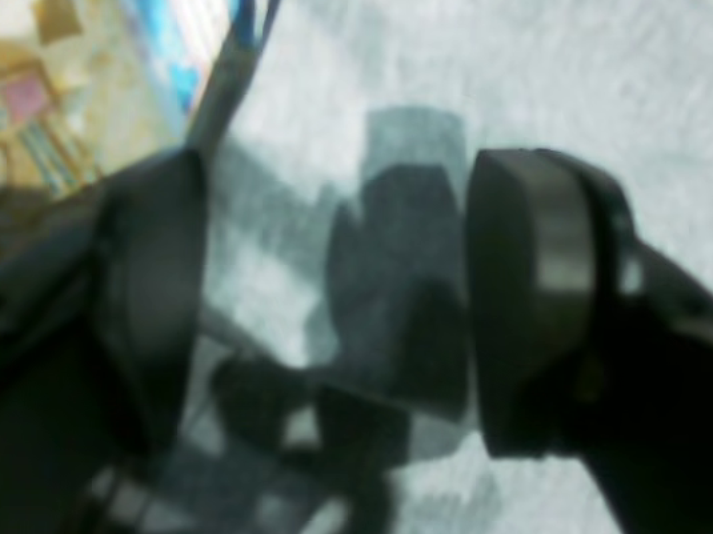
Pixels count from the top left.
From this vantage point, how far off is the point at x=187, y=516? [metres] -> About 0.128 m
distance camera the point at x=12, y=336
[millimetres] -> About 75 mm
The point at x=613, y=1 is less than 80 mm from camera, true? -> No
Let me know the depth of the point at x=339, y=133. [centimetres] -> About 12.4 cm
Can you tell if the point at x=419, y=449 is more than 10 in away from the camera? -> No
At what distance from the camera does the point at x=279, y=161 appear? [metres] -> About 0.121 m
